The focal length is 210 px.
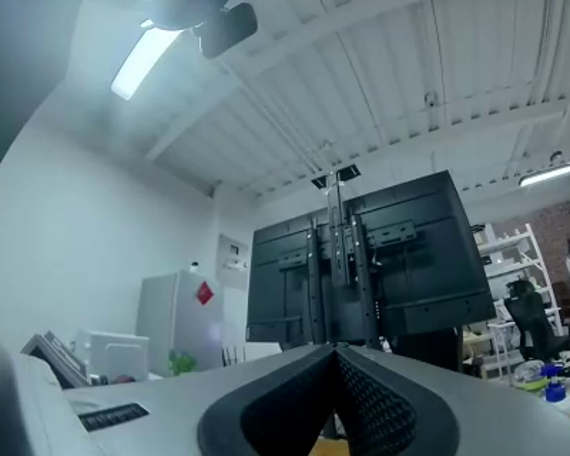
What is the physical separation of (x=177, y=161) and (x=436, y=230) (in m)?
2.95

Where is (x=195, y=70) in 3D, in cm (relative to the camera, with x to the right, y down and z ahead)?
(-85.1, -137.4, 169.9)

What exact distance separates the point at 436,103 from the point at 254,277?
2.40 meters

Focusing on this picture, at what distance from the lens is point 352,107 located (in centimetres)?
195.6

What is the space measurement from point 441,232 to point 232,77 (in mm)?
1910

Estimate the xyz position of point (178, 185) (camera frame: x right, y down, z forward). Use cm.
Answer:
(-134.9, -52.4, 269.9)

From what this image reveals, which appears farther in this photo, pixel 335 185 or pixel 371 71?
pixel 371 71

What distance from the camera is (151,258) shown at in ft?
7.14

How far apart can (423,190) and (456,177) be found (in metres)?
2.81

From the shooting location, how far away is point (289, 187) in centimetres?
310.5

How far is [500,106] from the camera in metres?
1.49

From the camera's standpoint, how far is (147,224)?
2.25 metres

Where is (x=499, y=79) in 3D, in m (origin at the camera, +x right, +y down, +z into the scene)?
(2.046, -1.603, 1.242)

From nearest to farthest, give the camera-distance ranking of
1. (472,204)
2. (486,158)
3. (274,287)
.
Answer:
1. (274,287)
2. (486,158)
3. (472,204)

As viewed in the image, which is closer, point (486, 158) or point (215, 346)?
point (215, 346)

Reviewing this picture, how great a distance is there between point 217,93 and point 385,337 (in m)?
2.12

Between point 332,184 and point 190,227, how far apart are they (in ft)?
6.87

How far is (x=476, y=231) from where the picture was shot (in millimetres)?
2536

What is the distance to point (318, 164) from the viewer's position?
9.023ft

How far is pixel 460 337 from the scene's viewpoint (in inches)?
37.70

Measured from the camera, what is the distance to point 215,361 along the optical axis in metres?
1.72

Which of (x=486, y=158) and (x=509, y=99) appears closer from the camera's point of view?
(x=509, y=99)

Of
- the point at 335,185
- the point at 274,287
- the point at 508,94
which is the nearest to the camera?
the point at 335,185
